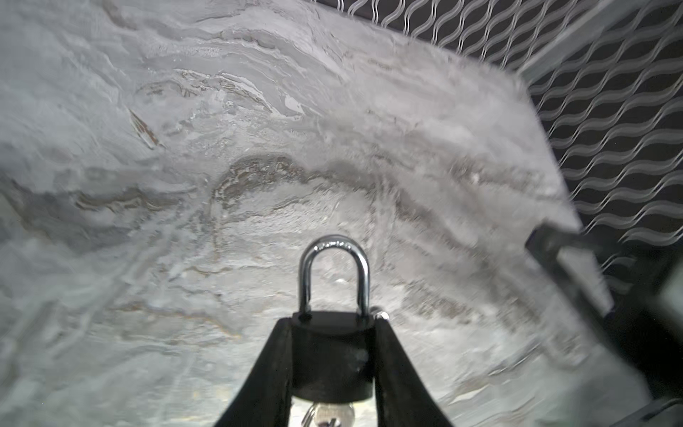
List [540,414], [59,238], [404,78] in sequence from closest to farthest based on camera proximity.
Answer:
[59,238] < [540,414] < [404,78]

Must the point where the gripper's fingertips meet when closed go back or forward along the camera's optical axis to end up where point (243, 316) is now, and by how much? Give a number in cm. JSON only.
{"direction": "forward", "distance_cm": 15.7}

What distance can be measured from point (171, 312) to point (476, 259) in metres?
0.421

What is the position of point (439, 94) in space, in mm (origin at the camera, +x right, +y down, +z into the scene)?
(217, -206, 499)

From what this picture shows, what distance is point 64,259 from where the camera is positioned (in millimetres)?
216

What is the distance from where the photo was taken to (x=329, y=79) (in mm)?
400

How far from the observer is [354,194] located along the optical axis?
0.347 meters

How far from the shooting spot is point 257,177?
0.996 ft

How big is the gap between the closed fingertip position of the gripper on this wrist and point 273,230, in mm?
211

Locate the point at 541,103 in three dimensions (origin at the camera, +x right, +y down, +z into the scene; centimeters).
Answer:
(57.8, -25.1, 66.8)

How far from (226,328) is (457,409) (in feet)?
0.983

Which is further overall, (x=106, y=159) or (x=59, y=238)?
(x=106, y=159)

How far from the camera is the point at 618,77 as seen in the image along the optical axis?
0.526 metres

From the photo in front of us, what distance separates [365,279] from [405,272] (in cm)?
26.4

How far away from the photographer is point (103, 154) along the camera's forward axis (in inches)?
9.91

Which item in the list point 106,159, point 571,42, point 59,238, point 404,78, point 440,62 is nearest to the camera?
point 59,238

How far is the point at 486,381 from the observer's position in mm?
328

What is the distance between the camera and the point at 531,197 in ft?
1.639

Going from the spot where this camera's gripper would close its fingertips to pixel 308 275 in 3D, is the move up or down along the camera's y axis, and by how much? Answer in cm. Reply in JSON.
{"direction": "up", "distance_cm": 2.2}

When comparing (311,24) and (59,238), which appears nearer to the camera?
(59,238)

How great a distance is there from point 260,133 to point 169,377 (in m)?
0.263

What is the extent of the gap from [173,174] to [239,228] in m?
0.092

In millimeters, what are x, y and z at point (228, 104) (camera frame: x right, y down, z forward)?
(-144, -119, 321)

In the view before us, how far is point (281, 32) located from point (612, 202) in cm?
75.6

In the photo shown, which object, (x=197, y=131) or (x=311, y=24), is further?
(x=311, y=24)

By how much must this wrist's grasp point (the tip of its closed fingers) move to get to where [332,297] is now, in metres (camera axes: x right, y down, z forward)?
(-0.004, 0.060, 0.196)

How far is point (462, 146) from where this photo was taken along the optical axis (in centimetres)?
47.2
